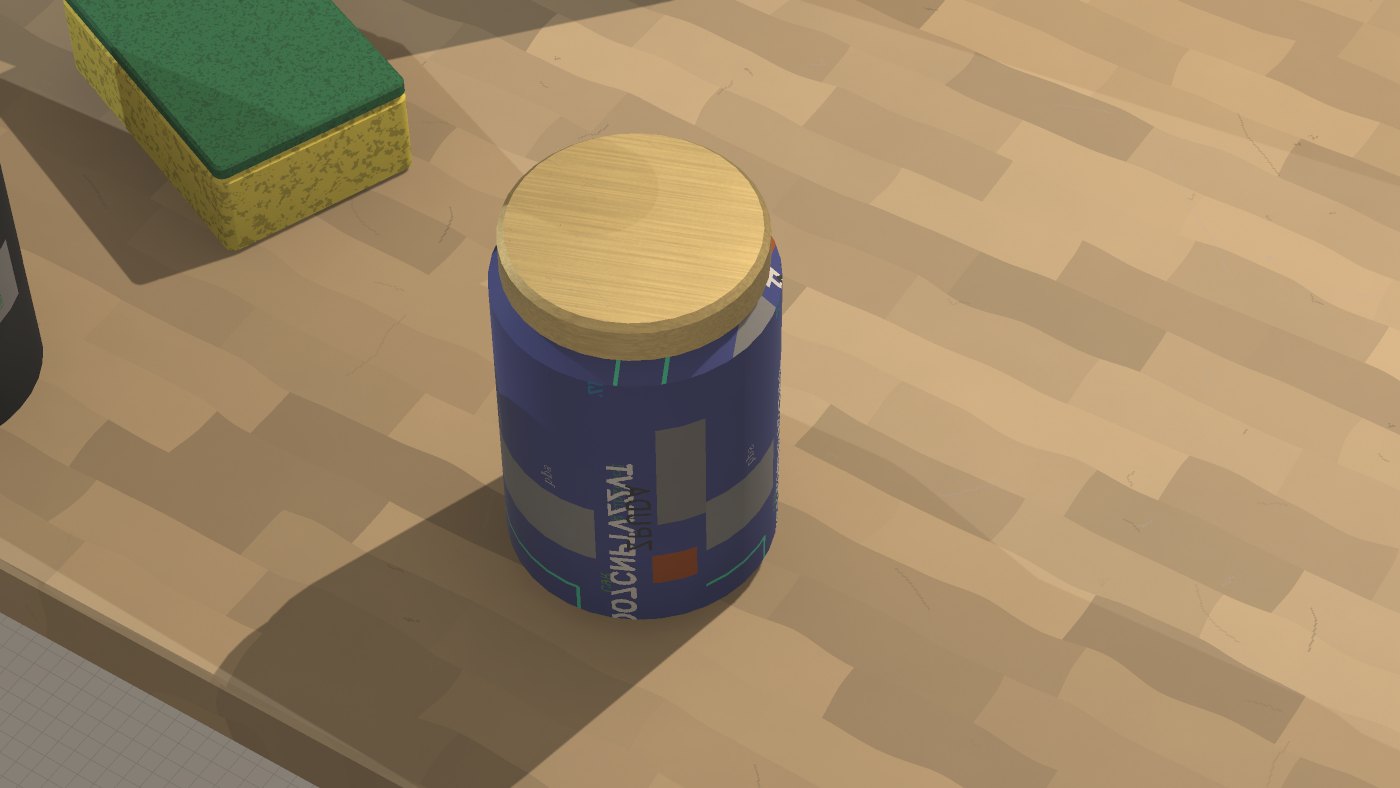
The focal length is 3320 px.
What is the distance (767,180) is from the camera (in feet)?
3.638

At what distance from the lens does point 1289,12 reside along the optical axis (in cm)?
116.1

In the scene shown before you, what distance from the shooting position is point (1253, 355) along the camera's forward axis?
1.057 m

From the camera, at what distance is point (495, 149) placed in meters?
1.119

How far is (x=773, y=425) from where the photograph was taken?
95.9cm

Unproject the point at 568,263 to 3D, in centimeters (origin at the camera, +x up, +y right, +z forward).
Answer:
(3.6, -3.6, 90.5)

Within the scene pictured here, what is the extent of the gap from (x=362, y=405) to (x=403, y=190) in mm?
94

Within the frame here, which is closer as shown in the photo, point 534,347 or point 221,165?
point 534,347

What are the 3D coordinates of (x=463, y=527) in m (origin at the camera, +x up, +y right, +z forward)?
(-0.041, -0.072, 1.013)

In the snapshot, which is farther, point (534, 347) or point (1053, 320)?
point (1053, 320)

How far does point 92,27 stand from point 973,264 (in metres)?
0.302

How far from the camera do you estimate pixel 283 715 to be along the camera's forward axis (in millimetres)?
969

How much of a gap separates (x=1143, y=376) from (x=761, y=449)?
0.518 ft

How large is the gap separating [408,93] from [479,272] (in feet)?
0.289

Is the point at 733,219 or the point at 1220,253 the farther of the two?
the point at 1220,253

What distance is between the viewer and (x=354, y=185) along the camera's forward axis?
110.0cm

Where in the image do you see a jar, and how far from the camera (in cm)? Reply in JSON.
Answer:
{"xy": [638, 374], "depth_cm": 90.2}

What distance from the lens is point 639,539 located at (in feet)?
3.128
